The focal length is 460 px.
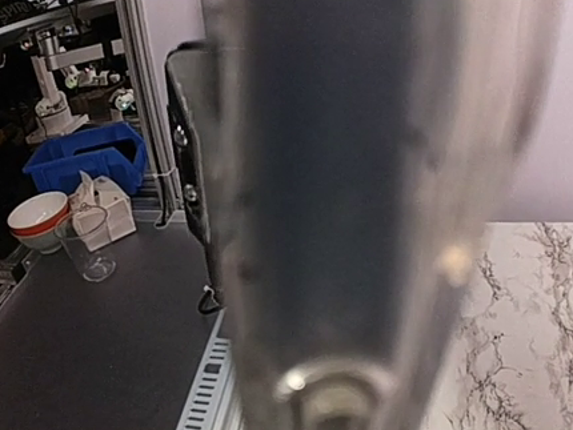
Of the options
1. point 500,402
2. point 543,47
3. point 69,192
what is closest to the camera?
point 500,402

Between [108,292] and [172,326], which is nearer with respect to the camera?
[172,326]

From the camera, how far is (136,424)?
0.451m

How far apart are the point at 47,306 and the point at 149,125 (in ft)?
1.119

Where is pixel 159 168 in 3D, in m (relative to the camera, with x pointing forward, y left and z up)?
(0.786, 0.224, 0.081)

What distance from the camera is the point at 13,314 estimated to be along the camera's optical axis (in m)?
0.615

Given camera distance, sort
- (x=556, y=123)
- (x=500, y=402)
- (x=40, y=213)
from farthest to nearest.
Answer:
(x=40, y=213) > (x=556, y=123) > (x=500, y=402)

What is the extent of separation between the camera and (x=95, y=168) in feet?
2.744

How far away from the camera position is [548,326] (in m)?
0.495

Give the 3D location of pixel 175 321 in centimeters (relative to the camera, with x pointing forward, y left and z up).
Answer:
(58.4, 14.8, -14.0)

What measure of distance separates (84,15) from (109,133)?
0.894 feet

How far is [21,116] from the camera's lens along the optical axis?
9.951 feet

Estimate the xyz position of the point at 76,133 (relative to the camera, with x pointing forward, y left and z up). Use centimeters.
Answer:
(92.2, 45.9, 17.5)

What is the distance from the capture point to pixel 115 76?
1118 mm

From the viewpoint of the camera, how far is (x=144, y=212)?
0.831 metres

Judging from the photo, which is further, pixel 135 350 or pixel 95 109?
pixel 95 109

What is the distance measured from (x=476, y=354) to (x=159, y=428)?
36.4 cm

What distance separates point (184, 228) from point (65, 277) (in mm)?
218

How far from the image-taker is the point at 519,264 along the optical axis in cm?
60.1

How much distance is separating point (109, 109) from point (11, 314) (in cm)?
72.6

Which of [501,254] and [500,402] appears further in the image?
[501,254]

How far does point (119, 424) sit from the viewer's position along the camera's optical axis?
1.477 ft

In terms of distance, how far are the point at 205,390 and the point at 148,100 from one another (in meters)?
0.476
